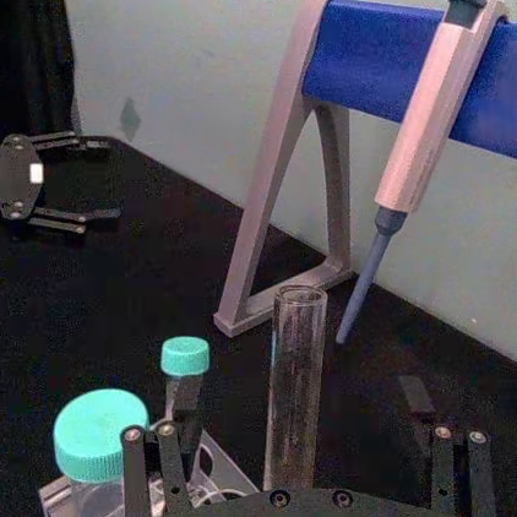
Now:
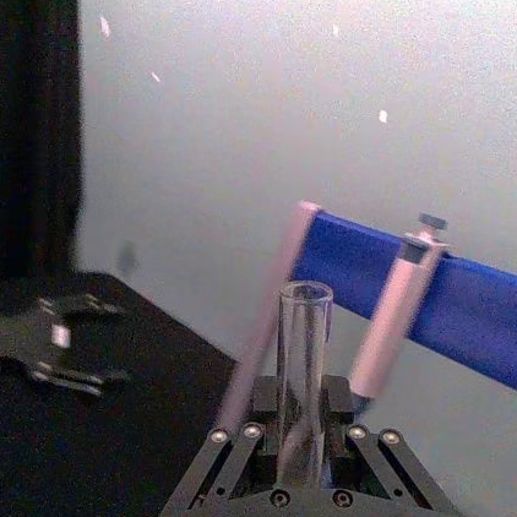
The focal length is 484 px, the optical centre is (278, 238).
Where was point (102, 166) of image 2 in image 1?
[88, 13]
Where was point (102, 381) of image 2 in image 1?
[86, 219]
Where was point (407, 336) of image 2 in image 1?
[449, 133]
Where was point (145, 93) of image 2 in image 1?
out of view
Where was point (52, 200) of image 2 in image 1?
[40, 60]
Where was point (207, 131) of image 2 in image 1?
out of view
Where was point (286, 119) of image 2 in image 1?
out of view
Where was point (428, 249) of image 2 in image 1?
[482, 5]
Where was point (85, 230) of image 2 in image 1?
[82, 93]
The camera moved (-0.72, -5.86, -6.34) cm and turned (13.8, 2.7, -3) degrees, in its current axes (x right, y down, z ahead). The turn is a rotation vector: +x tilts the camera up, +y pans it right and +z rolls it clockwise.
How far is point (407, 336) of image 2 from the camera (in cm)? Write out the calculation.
Same point in image 1: (449, 133)
Lens distortion: small
Corrected for the turn = (449, 133) rotated by (-13.8, -2.7, 3) degrees = (423, 260)
Disparity in y = 260 − 336 = -76 px
Pixels from centre = 260 − 238 = 22 px
Depth = (focal length × move down − pixels from centre × move ahead) ÷ disparity = (484 × (-5.86) − 22 × (-6.34)) ÷ (-76) = (-2836.24 − (-139.48)) ÷ (-76) = -2696.76 ÷ (-76) = 35.5 cm
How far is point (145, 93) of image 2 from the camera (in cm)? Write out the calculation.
Same point in image 1: out of view, so can't triangulate
Depth ≈ 81.1 cm
